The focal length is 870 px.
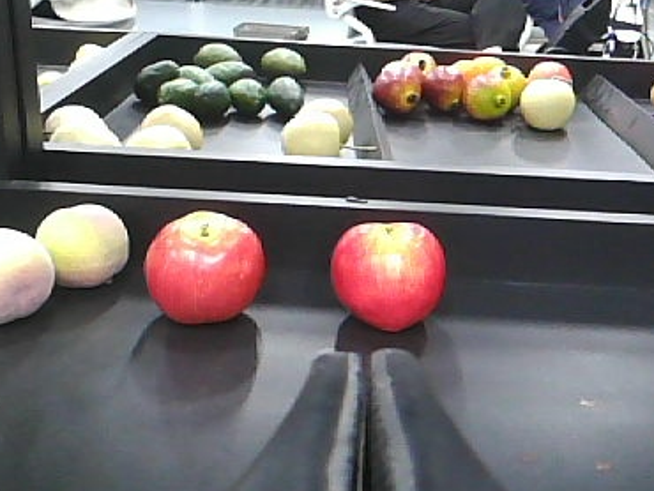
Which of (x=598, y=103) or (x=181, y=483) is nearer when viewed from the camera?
(x=181, y=483)

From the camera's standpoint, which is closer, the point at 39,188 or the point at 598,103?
the point at 39,188

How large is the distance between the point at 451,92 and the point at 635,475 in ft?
2.99

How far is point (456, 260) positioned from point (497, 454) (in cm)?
28.0

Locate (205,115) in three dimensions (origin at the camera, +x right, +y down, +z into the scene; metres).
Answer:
(-0.182, -0.195, 1.310)

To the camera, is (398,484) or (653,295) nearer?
(398,484)

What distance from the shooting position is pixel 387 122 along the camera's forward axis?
53.55 inches

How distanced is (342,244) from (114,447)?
25.8cm

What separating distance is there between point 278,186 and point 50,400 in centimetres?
37.5

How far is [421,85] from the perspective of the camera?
4.600ft

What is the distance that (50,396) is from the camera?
2.110 feet

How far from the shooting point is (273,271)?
85.1cm

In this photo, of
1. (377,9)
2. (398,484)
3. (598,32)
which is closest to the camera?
(398,484)

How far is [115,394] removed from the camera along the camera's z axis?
64.9 centimetres

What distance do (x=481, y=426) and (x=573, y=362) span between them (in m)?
0.13

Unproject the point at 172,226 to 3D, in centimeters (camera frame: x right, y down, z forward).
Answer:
(-13.1, -1.6, 74.4)

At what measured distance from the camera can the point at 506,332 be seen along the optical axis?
75.3cm

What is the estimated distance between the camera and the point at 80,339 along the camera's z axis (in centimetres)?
71.8

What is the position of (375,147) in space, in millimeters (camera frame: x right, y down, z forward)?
(60, -122, 1075)

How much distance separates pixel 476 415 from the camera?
637 mm

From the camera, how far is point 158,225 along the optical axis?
0.84m

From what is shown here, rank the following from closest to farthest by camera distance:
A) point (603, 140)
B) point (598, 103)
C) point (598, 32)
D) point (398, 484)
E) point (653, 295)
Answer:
point (398, 484), point (653, 295), point (603, 140), point (598, 103), point (598, 32)

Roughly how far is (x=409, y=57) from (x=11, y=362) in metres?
1.00
